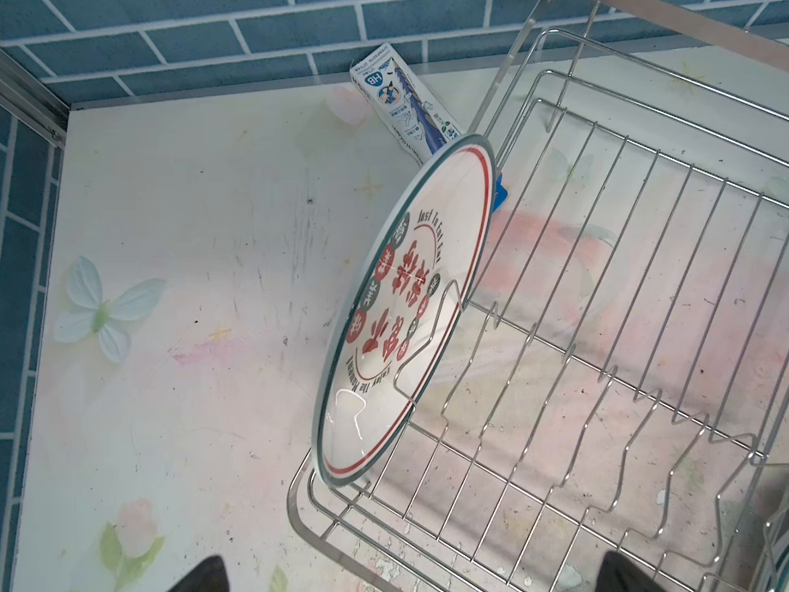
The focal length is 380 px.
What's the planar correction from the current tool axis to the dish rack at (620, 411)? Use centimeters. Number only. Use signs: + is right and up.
(18.3, -9.8)
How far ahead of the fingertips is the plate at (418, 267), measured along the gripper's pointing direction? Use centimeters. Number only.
15.1
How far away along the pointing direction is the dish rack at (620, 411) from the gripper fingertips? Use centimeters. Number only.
20.3
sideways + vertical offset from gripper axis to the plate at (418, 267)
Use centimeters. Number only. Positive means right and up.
(0.8, 3.2)
